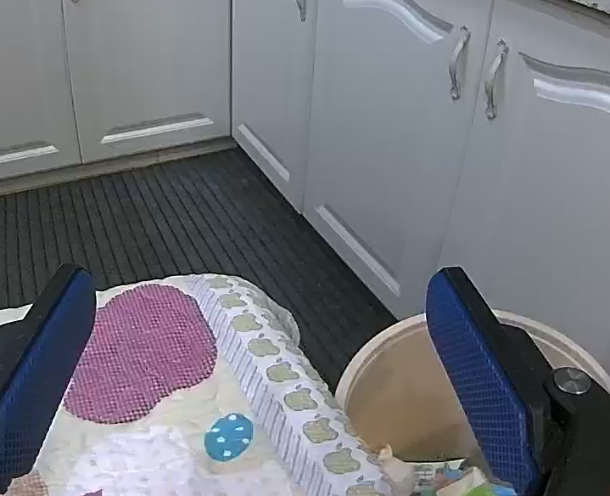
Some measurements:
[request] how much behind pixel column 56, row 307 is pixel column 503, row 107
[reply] 54.2 cm
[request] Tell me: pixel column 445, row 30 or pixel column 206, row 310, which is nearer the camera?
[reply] pixel column 206, row 310
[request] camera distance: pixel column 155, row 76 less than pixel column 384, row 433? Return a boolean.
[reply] false
